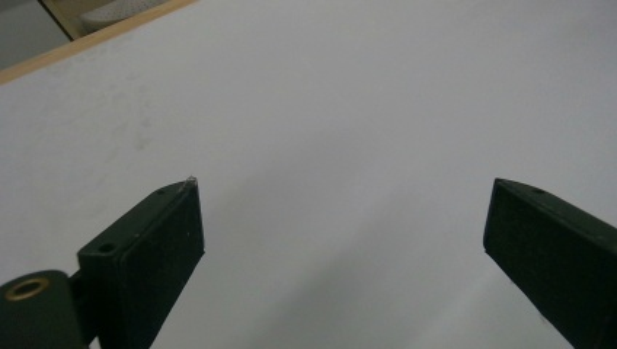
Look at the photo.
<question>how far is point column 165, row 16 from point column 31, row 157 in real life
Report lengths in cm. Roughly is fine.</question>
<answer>about 20 cm</answer>
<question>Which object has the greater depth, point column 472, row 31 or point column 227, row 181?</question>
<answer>point column 472, row 31</answer>
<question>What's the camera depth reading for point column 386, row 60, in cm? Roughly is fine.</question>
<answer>about 24 cm</answer>
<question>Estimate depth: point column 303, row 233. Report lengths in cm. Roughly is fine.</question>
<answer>about 16 cm</answer>
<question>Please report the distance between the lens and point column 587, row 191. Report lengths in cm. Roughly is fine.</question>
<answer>about 16 cm</answer>
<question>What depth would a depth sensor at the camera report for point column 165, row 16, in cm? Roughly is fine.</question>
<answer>about 34 cm</answer>
